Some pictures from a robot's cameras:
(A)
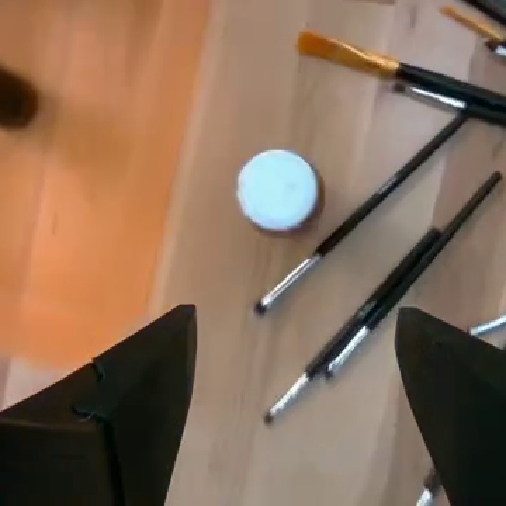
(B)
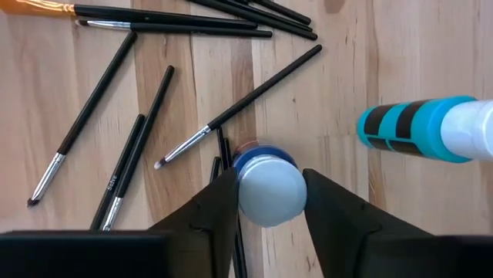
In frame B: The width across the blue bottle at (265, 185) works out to 0.024m.
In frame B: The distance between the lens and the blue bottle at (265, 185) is 0.094m.
